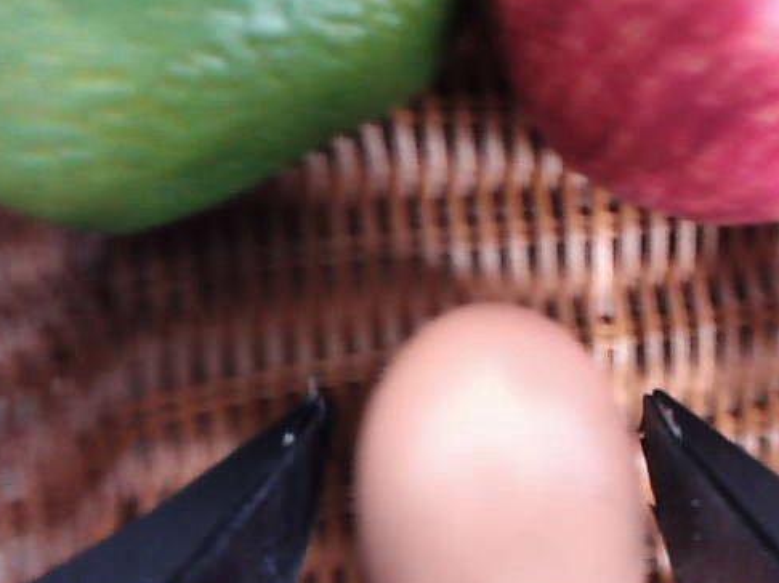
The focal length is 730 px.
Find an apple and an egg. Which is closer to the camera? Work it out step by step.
Apple: pixel (746, 24), depth ~ 7.0 cm
Egg: pixel (500, 474), depth ~ 9.9 cm
Compare the depths: 7.0 < 9.9
Closer to the camera: apple
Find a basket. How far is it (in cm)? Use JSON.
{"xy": [491, 244], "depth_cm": 13.5}
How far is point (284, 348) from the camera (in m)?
0.13
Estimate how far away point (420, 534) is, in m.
0.10
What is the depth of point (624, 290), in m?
0.14
